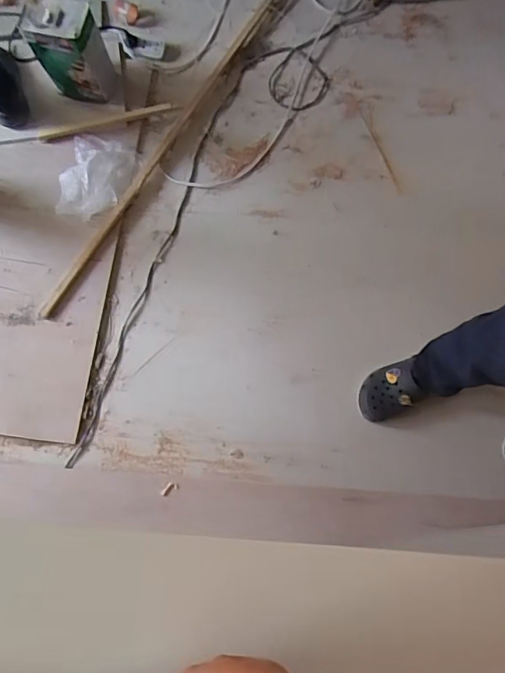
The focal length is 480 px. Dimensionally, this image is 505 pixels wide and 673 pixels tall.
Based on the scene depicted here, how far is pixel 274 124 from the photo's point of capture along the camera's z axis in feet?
4.350

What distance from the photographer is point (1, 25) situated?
136.1 cm

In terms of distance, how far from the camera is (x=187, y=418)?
1166 millimetres

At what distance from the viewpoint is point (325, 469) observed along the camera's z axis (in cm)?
113.0

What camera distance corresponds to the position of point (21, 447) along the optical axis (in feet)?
3.743

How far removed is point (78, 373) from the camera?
1.169 meters

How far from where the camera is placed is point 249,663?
11.71 inches

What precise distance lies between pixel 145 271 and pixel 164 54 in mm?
689

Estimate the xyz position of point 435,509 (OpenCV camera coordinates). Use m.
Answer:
(0.420, 0.397, 1.108)

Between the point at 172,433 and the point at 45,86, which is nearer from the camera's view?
the point at 172,433

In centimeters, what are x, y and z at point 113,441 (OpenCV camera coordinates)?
(-33.2, 25.3, 114.8)

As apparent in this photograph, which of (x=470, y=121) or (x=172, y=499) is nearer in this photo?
(x=172, y=499)

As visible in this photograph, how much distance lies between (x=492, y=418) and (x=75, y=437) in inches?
39.14

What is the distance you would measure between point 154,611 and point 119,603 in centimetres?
3.3

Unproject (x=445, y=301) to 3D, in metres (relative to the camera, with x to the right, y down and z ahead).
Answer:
(0.509, -0.093, 1.266)

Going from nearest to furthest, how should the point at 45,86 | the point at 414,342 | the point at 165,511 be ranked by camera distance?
the point at 165,511, the point at 414,342, the point at 45,86

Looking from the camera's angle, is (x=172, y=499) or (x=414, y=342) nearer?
(x=172, y=499)

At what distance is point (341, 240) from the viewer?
4.269 ft

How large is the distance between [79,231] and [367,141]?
2.648 feet

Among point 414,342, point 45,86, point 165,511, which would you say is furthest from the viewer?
point 45,86

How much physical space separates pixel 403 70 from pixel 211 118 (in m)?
0.576

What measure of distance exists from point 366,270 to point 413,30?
29.31 inches

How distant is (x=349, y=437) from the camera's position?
3.787ft
